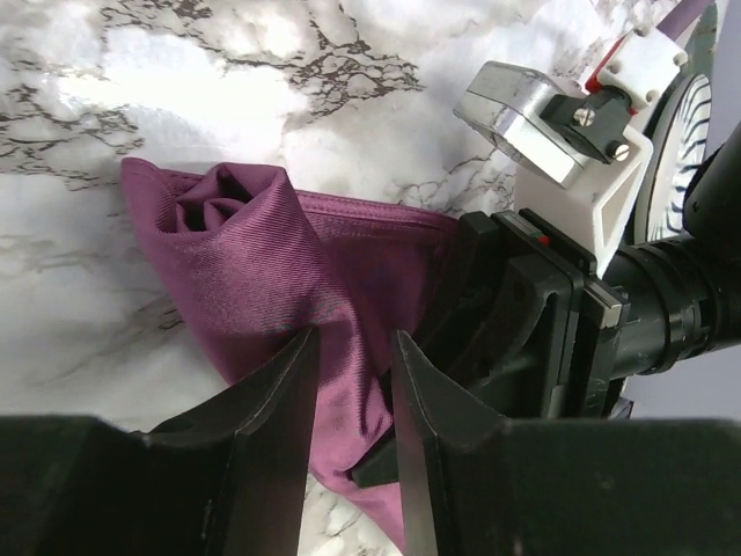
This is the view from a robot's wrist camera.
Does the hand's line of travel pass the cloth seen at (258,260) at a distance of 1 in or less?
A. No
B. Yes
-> A
